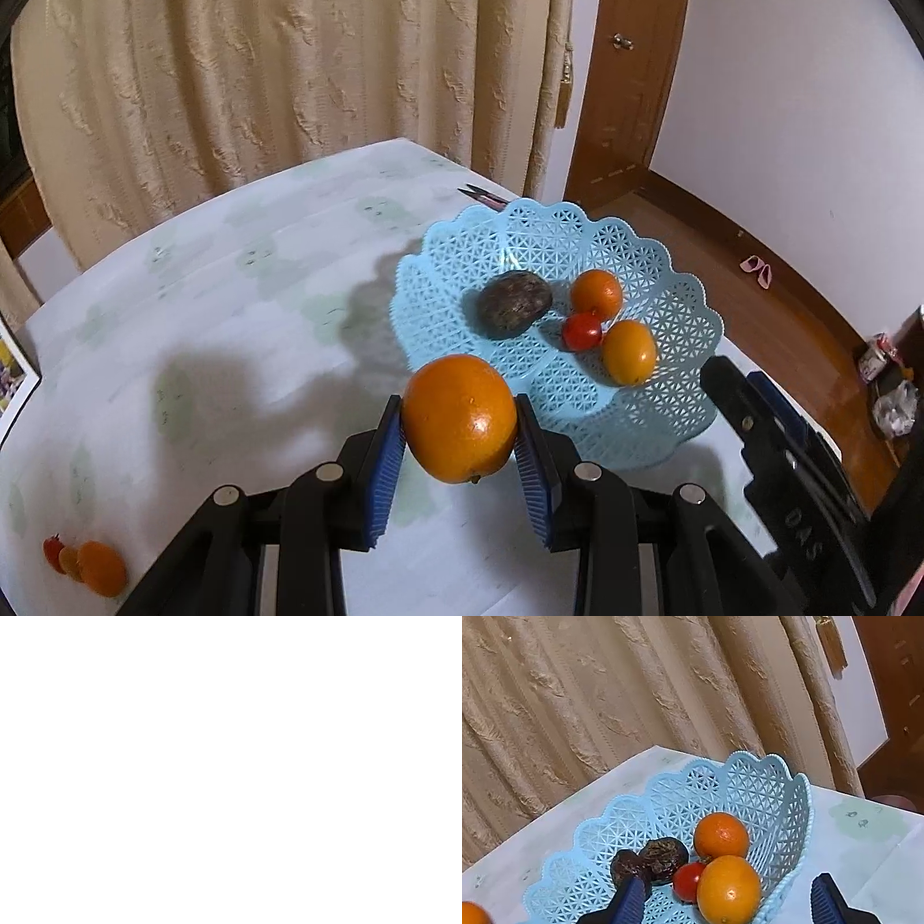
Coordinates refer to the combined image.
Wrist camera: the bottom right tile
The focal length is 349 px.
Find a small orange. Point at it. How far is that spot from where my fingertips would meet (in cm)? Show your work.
Where the fingertips would meet: at (727, 890), depth ≈ 12.9 cm
Small orange: at (721, 836), depth ≈ 23.2 cm
Ahead = object depth − fingertip depth = 23.2 − 12.9 = 10.3 cm
Right of the fingertips ≈ -0.3 cm
Down from the fingertips ≈ -0.8 cm
Distance = √(ahead² + right² + down²) = √(10.3² + (-0.3)² + (-0.8)²) = 10.3 cm
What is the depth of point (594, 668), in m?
0.750
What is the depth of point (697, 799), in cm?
29.0
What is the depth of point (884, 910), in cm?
16.1
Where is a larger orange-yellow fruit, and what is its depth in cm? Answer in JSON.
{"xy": [729, 893], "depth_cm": 18.0}
